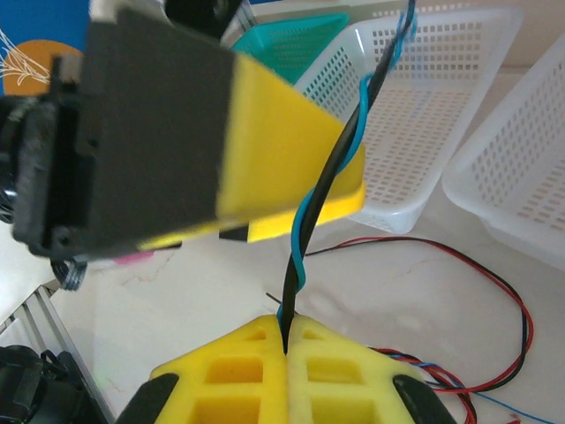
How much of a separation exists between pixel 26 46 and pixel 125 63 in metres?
0.668

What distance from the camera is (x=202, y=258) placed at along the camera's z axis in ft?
1.793

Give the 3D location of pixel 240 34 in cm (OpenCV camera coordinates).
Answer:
(-9.6, -42.5, 82.8)

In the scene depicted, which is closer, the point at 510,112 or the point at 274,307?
the point at 510,112

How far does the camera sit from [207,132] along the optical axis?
0.074m

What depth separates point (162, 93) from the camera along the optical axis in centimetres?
7.5

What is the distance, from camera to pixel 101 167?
0.250 feet

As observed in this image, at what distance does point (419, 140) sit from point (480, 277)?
0.218 meters

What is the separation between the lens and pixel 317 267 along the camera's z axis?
0.449 metres

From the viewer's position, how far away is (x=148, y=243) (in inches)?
3.02

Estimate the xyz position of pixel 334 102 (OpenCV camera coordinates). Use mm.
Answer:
(89, -183, 575)

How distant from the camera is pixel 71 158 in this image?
0.091m

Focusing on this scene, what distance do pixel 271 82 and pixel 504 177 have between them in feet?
1.242

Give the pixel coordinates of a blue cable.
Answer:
(297, 231)

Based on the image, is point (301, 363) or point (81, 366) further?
point (81, 366)

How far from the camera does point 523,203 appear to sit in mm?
379

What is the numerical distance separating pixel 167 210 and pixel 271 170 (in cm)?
2.4

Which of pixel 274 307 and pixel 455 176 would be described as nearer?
pixel 455 176
